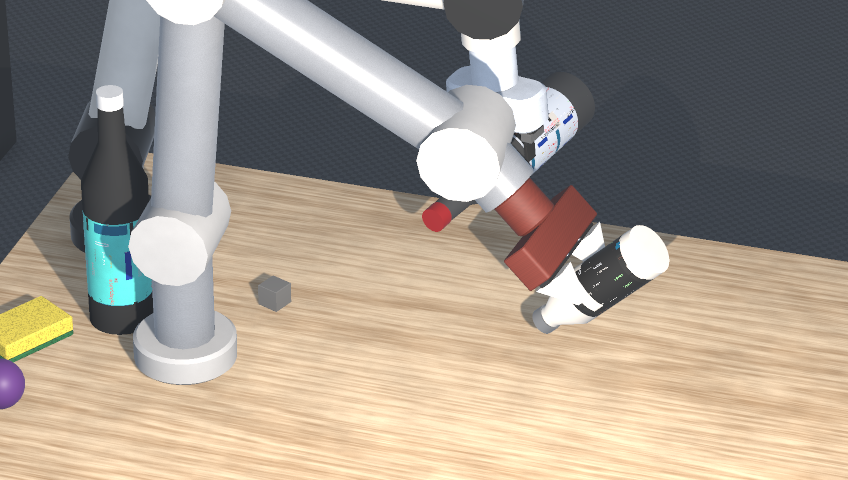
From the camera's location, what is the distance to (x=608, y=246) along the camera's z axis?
273.4cm

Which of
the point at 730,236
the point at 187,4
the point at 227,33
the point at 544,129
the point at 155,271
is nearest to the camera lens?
the point at 187,4

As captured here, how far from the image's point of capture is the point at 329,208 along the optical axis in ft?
10.571

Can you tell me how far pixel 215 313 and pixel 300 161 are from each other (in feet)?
7.402

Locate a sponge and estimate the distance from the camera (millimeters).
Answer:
[32,328], 2937 millimeters

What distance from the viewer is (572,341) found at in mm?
2977

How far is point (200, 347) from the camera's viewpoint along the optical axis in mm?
2894

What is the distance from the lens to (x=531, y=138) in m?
2.988

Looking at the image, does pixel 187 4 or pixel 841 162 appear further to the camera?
pixel 841 162

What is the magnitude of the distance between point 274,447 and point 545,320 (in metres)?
0.328

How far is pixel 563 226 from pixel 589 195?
2346mm

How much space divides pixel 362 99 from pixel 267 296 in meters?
0.405

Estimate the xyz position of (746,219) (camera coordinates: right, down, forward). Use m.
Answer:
(0.634, -0.040, 5.029)

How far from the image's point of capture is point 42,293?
3047mm

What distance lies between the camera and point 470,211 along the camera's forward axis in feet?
10.568

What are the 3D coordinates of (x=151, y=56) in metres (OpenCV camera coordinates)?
(-0.319, -0.215, 2.999)

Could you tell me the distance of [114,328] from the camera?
2971mm

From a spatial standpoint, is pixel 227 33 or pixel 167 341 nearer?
pixel 167 341
